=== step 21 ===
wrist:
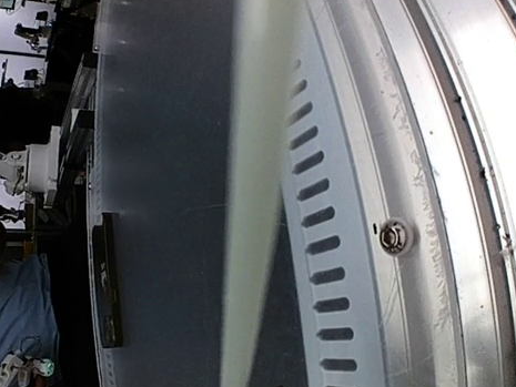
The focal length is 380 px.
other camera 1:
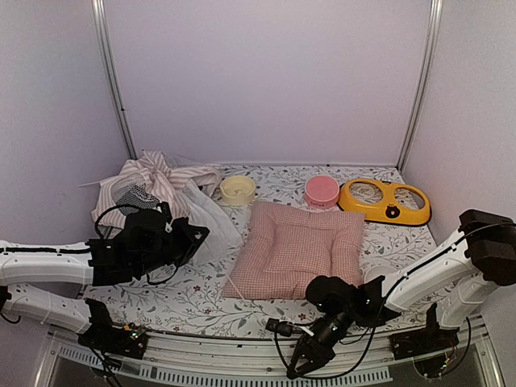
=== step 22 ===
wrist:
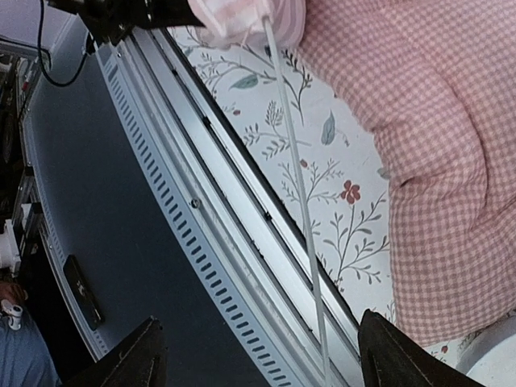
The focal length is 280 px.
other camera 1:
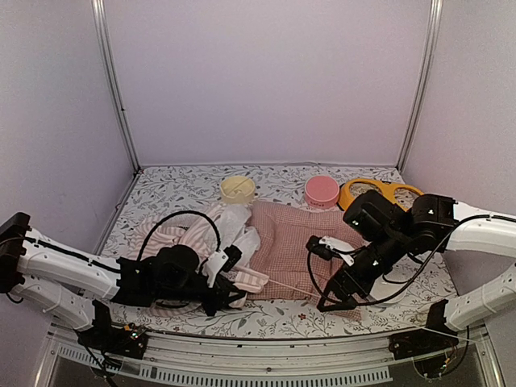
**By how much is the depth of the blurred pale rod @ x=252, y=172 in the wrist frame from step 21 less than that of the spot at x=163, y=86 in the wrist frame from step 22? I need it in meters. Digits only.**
0.138

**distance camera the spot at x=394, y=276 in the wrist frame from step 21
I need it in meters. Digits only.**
0.113

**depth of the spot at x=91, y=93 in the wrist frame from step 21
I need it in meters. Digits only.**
0.589

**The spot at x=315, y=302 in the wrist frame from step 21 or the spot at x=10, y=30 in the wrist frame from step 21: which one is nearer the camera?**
spot at x=315, y=302 in the wrist frame from step 21

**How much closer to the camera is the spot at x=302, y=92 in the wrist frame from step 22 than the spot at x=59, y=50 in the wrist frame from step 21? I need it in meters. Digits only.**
2.876

